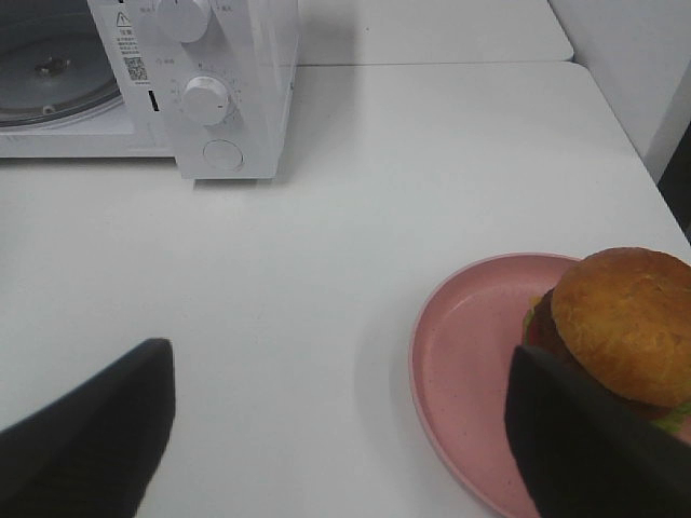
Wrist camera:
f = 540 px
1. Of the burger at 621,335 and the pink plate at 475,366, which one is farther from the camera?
The pink plate.
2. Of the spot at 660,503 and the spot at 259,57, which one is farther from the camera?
The spot at 259,57.
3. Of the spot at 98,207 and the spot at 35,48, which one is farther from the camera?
The spot at 35,48.
